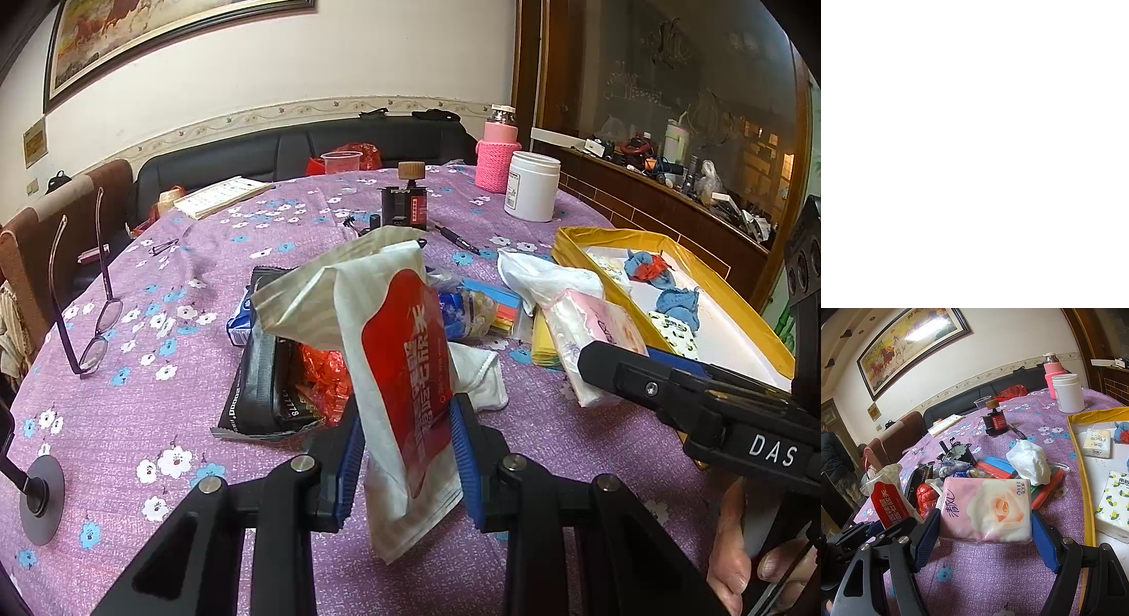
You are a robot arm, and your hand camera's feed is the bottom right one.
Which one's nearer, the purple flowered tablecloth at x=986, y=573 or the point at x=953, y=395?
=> purple flowered tablecloth at x=986, y=573
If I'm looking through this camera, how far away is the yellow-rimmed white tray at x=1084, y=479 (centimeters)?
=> 11.9
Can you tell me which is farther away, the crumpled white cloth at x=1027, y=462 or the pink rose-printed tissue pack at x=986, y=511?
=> crumpled white cloth
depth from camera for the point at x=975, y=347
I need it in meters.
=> 1.335
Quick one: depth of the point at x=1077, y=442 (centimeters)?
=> 21.8
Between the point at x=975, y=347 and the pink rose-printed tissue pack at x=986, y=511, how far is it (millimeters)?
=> 1859
